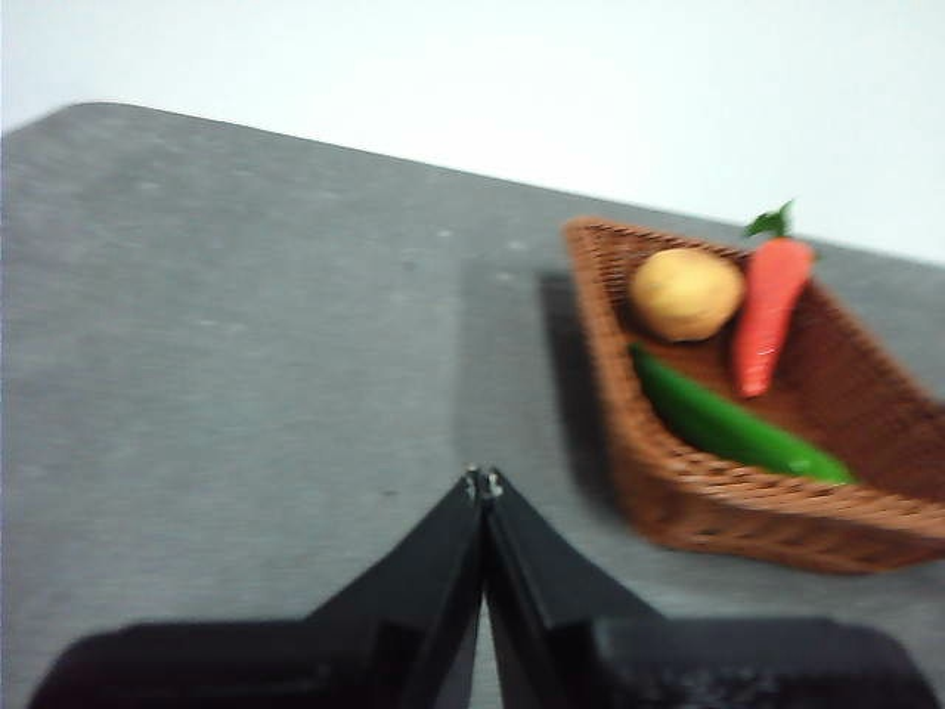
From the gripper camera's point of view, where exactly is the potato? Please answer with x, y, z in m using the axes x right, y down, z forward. [0.133, -0.040, 0.436]
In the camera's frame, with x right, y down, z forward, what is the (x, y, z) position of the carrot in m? [0.191, -0.029, 0.453]
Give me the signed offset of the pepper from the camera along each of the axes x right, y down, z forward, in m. [0.129, 0.037, 0.348]
